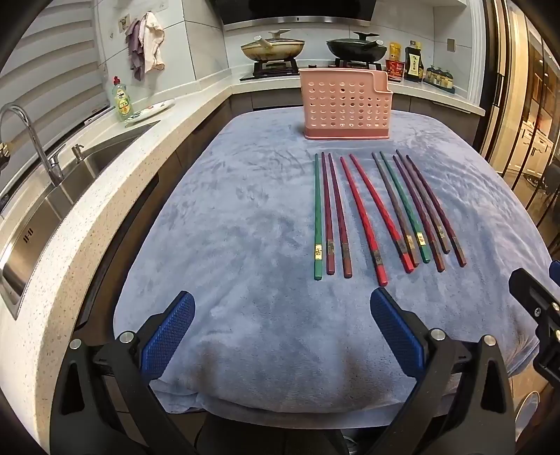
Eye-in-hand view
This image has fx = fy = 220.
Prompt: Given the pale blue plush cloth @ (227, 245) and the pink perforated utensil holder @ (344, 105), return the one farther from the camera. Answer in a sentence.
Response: Between the pale blue plush cloth @ (227, 245) and the pink perforated utensil holder @ (344, 105), the more distant from the lens is the pink perforated utensil holder.

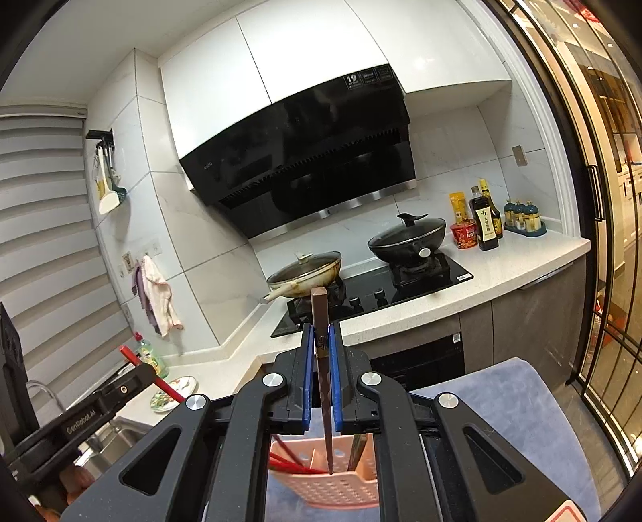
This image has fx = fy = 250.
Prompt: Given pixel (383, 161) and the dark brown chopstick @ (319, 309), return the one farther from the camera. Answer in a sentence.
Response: Between pixel (383, 161) and the dark brown chopstick @ (319, 309), the more distant from the lens is pixel (383, 161).

